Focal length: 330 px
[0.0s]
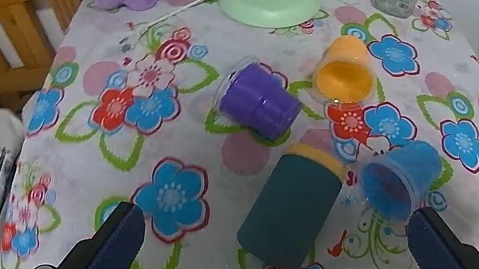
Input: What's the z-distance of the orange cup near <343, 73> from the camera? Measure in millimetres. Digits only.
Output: 397
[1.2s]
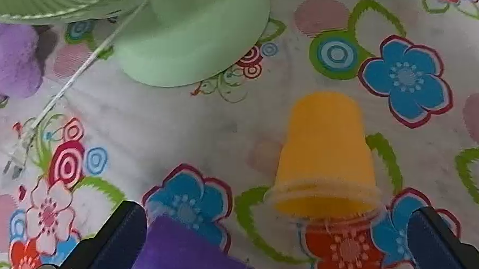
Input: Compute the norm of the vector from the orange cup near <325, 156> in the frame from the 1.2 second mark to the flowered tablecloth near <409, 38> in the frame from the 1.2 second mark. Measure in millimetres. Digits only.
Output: 180
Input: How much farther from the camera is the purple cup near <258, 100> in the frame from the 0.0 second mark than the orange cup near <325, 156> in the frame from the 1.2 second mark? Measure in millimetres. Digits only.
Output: 150
